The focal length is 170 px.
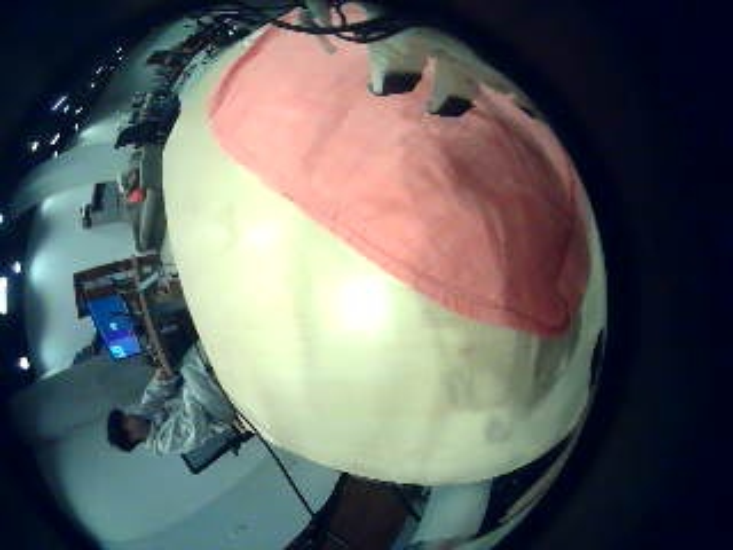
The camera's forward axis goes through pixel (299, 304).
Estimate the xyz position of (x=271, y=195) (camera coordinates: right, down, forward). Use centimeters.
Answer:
(-2.3, -8.9, 12.4)

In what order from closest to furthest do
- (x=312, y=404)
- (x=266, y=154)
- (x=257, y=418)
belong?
(x=266, y=154), (x=312, y=404), (x=257, y=418)

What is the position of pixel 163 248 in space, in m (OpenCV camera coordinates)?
(-2.856, -1.186, 2.908)

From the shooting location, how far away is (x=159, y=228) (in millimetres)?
2501

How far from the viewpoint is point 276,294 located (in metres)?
0.15

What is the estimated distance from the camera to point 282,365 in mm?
174

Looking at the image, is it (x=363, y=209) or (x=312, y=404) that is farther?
(x=312, y=404)

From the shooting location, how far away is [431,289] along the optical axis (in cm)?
7.8

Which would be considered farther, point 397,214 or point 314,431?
point 314,431

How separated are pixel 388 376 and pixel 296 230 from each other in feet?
0.41

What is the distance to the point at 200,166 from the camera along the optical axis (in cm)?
17.8

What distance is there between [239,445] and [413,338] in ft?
4.79

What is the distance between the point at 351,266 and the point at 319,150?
82 millimetres

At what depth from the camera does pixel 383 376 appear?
0.11m

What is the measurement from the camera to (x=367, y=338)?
0.11m

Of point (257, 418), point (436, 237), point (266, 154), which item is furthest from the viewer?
point (257, 418)

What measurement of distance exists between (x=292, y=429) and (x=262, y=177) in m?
0.30

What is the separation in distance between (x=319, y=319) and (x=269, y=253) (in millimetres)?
71

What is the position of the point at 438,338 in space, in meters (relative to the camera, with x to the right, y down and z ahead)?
(0.081, 0.019, 0.082)

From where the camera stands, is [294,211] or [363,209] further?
[294,211]

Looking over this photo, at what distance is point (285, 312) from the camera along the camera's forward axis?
15.0cm

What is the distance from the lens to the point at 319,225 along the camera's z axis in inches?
4.27

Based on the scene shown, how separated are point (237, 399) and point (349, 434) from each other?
24.0cm
